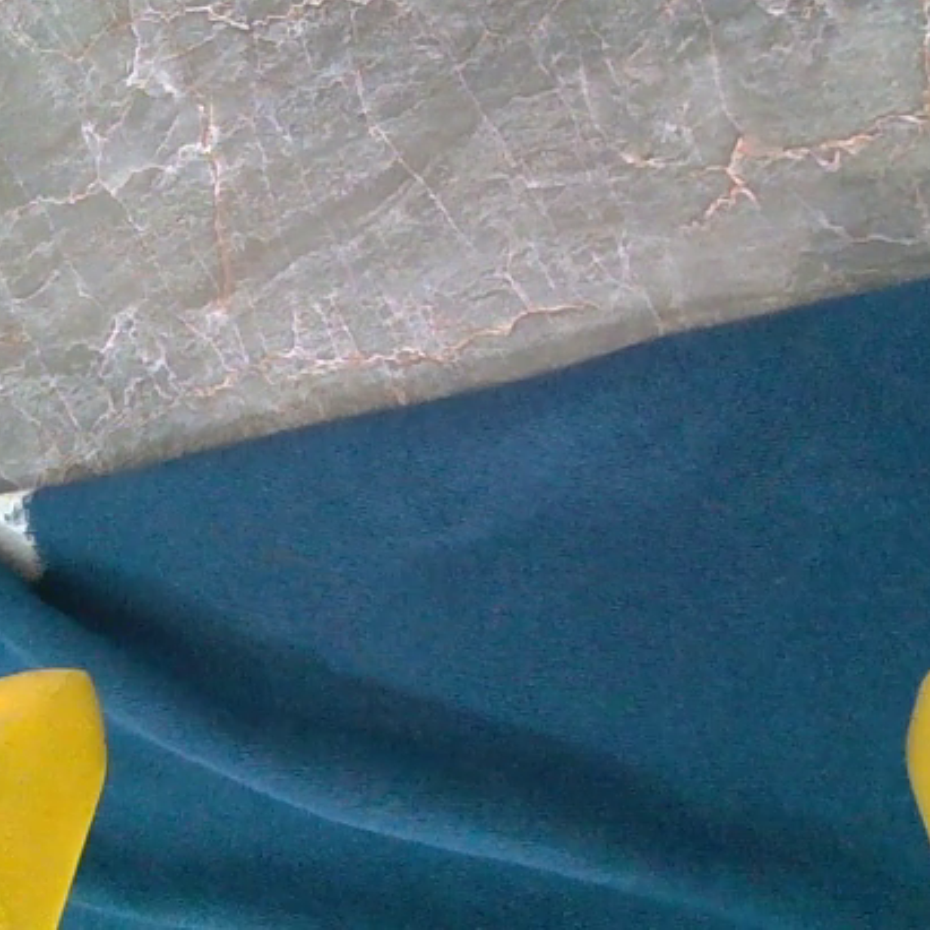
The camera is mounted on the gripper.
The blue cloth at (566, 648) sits 74 mm from the gripper's fingertips.
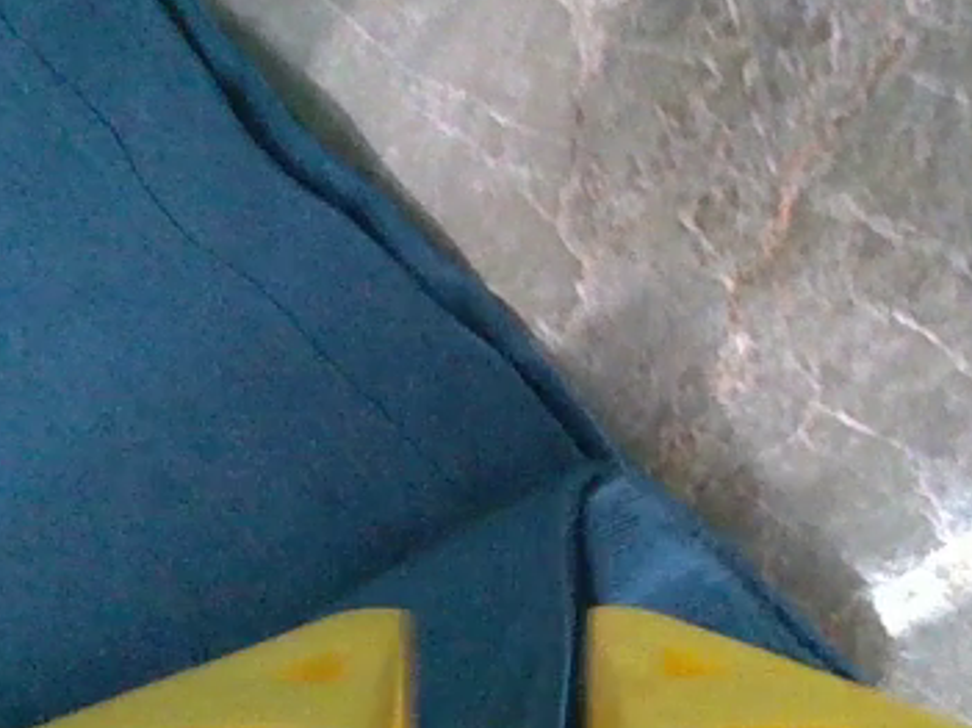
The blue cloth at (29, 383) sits 100 mm from the gripper's fingertips.
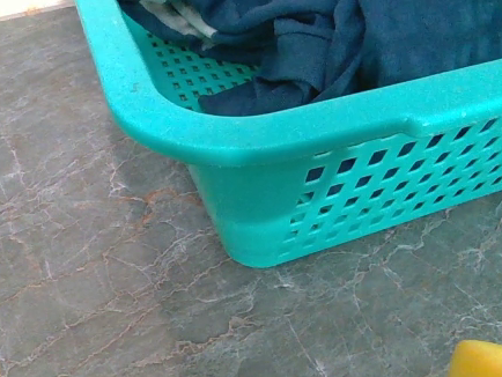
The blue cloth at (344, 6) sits 162 mm from the gripper's fingertips.
